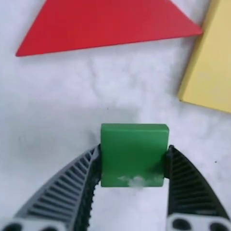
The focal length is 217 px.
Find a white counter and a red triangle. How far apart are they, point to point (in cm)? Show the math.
White counter: at (39, 120), depth ≈ 13.4 cm
Red triangle: at (106, 24), depth ≈ 10.5 cm
Difference in the image plane ≈ 6.4 cm
Depth difference = 13.4 - 10.5 = 2.9 cm
Distance = √(difference in the image plane² + depth difference²) = √(6.4² + 2.9²) = 7.0 cm
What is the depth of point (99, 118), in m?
0.133
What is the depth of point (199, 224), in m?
0.071
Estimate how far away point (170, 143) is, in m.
0.140
